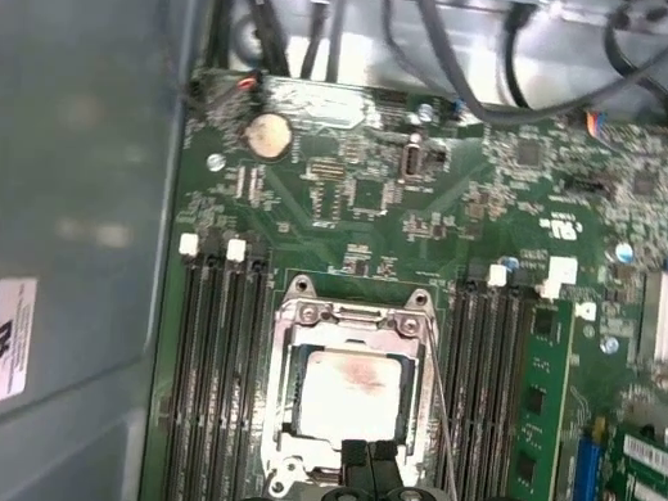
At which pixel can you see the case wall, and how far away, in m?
[61, 210], 0.141 m

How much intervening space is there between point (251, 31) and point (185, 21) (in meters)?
0.037

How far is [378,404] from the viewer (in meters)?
0.227

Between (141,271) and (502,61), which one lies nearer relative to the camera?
(141,271)

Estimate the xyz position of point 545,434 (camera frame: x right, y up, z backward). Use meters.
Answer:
(0.088, -0.077, -0.209)

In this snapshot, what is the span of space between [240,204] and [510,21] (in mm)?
161

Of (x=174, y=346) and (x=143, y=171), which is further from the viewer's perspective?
(x=174, y=346)

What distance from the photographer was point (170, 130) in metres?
0.229

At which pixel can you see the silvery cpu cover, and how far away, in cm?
(351,323), 23.0 cm

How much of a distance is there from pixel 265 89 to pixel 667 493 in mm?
232

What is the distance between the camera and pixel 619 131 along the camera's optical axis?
0.244 m

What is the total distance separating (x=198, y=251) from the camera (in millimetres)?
224

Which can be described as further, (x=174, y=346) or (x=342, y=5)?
(x=342, y=5)

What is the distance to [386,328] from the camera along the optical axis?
0.757 feet

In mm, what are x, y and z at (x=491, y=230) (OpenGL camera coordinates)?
(74, 9, -240)

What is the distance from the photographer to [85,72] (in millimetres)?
145

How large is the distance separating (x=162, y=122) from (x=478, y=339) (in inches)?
6.66

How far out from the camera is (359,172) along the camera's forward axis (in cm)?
24.0

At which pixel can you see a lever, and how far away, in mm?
(442,396), 232 mm

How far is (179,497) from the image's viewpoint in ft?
0.748
